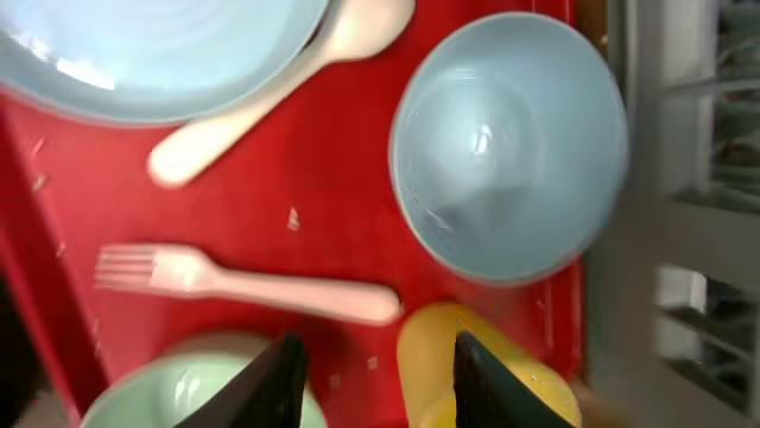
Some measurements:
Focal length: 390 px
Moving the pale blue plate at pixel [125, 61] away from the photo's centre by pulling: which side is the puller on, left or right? left
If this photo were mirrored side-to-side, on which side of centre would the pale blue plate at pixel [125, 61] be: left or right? right
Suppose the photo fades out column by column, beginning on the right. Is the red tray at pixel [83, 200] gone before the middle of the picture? no
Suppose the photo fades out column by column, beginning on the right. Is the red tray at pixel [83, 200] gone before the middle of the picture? no
